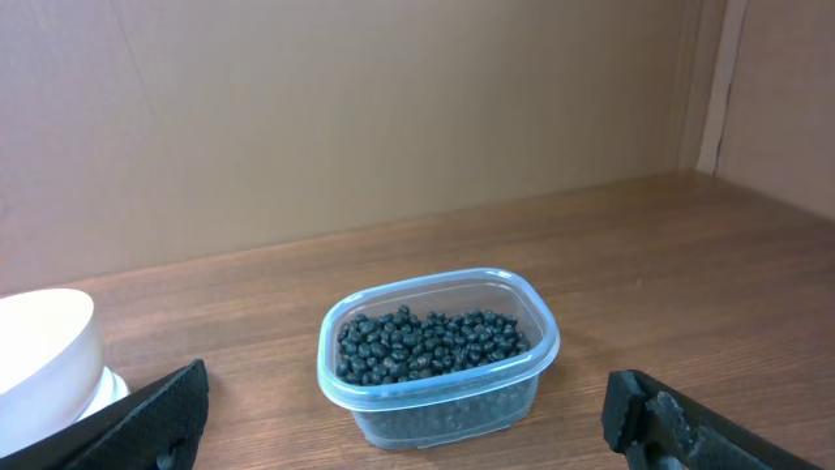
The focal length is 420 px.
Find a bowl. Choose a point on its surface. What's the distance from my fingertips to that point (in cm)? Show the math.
Where the fingertips would meet: pixel (412, 389), depth ≈ 9.5 cm
Bowl: pixel (459, 405), depth ≈ 26.1 cm
Ahead = object depth - fingertip depth = 26.1 - 9.5 = 16.6 cm
Right of the fingertips ≈ 2.9 cm
Down from the fingertips ≈ 7.1 cm
Total distance = sqrt(ahead^2 + right^2 + down^2) = sqrt(16.6^2 + 2.9^2 + 7.1^2) = 18.3 cm
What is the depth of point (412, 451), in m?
0.29
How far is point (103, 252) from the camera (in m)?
0.60
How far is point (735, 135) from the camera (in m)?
0.59
